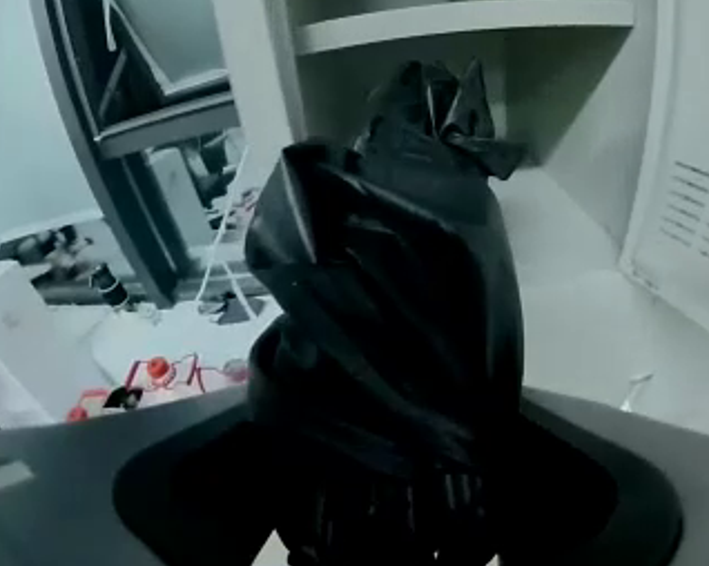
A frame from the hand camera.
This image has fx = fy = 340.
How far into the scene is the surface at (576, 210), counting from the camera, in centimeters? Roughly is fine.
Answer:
approx. 31 cm
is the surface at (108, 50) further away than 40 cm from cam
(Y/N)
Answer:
Y
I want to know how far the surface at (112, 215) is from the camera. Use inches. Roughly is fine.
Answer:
approx. 41 in
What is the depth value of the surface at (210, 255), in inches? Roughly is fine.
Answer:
approx. 54 in
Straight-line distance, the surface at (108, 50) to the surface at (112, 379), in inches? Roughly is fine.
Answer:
approx. 44 in
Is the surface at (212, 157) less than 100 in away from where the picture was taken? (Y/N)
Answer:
Y
